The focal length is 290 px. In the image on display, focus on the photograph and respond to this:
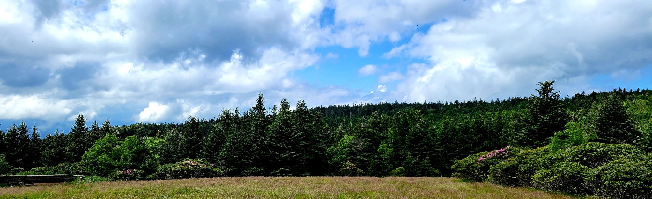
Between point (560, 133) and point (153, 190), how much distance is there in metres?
30.0

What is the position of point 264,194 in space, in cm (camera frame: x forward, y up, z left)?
(1103, -367, 235)

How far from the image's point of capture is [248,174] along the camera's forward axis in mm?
38094

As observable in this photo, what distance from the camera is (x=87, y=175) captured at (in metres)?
34.6

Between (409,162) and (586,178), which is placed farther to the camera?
(409,162)

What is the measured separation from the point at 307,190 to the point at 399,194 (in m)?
3.92

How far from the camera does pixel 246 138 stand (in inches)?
1581

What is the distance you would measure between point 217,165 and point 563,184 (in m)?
38.0

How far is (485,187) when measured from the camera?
53.8 ft

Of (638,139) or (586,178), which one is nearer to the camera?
(586,178)

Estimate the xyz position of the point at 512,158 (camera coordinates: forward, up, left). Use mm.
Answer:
(20328, -4154, -13208)

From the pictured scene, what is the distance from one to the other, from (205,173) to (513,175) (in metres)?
30.5

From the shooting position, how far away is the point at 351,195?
1169 centimetres

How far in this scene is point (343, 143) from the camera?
1791 inches

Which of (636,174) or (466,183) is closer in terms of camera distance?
(636,174)

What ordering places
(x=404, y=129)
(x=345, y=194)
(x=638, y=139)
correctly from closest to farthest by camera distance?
1. (x=345, y=194)
2. (x=638, y=139)
3. (x=404, y=129)

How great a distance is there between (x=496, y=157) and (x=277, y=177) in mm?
16800

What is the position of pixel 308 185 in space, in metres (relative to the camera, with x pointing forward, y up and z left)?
(14.84, -4.45, 0.88)

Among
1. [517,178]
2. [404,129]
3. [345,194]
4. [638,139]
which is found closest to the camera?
[345,194]

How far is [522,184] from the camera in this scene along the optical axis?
18.2m

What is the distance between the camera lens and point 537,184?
54.8ft

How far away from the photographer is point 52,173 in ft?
132

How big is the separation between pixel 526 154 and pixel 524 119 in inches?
913
